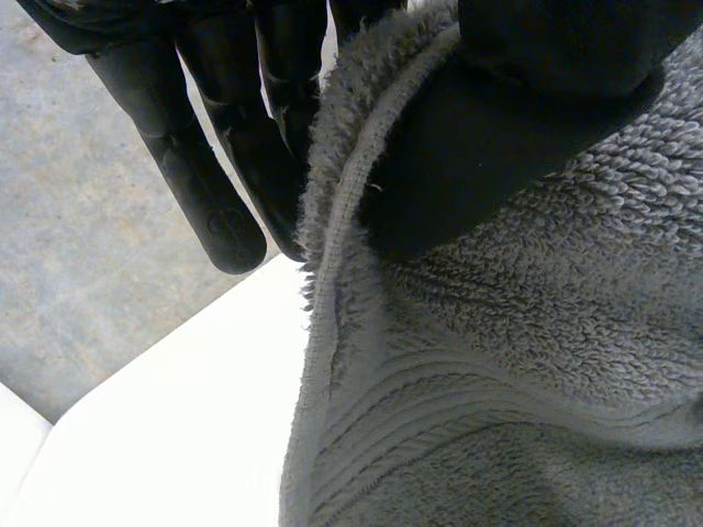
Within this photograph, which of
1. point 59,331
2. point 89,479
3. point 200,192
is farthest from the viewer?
point 59,331

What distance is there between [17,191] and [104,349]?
242mm

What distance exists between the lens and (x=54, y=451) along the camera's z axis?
529 mm

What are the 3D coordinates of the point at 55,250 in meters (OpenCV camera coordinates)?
(-0.402, -0.022, 0.579)

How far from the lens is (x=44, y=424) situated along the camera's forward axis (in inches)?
23.32

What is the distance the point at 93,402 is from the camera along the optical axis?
59.4cm

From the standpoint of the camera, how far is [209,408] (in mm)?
444

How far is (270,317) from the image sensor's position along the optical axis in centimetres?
53.8

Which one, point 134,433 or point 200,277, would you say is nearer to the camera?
point 134,433

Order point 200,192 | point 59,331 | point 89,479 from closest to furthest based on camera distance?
point 200,192 < point 89,479 < point 59,331

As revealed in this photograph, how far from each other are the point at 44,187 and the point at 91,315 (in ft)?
0.605

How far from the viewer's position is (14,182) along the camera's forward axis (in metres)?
0.547

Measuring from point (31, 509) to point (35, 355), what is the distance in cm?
22.9

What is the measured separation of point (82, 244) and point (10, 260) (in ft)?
0.286

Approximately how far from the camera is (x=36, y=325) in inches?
23.21

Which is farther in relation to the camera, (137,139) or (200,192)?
(137,139)

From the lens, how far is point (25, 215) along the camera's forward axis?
1.832 ft

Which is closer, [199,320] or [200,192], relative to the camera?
[200,192]

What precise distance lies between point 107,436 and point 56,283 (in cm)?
23.1

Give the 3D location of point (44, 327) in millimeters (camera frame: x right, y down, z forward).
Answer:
(-428, 84, 593)

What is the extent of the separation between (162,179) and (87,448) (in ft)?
1.164

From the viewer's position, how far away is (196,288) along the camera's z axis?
2.145 feet

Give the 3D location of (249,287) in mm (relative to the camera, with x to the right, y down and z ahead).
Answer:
(-152, 30, 640)
